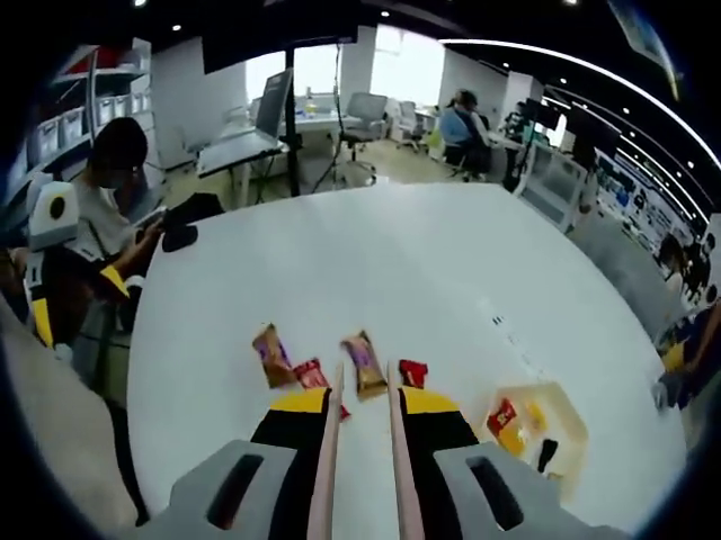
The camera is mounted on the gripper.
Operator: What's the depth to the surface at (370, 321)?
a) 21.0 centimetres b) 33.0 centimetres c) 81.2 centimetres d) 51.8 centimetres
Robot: b
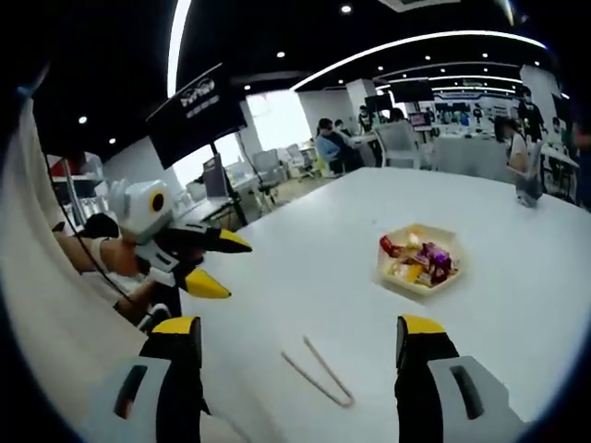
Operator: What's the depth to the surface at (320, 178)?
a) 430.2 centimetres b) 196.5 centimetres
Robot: a
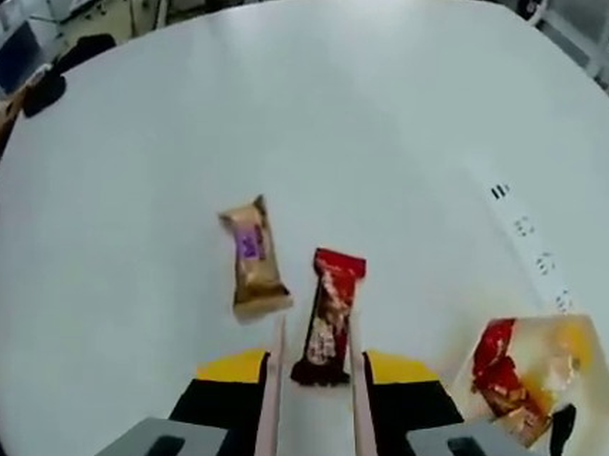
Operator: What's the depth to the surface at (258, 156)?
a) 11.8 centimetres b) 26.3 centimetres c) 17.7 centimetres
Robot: b
